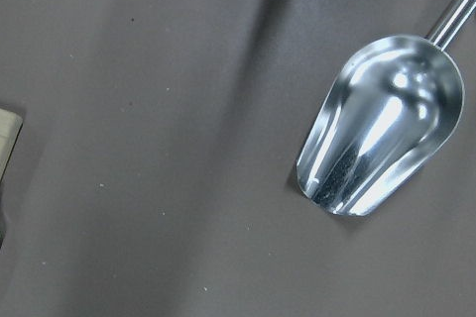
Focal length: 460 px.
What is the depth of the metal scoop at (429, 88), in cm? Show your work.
Actual size ≈ 8.6 cm
Edge pixels: (380, 39), (459, 118)
Apparent size = √((459 - 380)² + (118 - 39)²) = 112 px
Depth = focal length × actual size / apparent size = 460 × 8.6 / 112 = 35.3 cm
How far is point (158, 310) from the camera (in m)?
0.360
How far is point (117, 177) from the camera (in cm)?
37.3
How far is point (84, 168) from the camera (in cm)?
37.3
